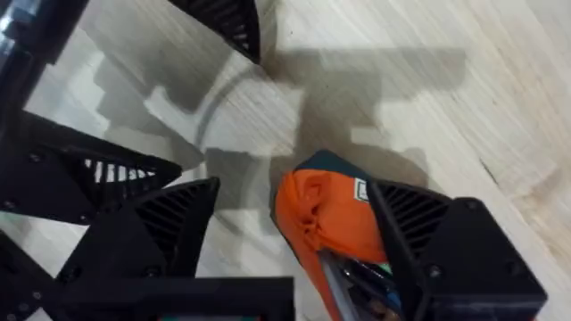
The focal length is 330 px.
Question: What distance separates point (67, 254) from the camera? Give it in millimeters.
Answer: 313 mm

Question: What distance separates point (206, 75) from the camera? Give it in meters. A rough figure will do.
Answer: 0.27 m

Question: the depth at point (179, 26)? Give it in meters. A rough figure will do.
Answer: 0.26 m

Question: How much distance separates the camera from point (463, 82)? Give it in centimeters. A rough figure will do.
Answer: 26 cm

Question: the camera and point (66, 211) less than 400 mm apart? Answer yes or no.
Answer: Yes

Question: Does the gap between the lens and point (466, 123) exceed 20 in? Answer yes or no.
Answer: No

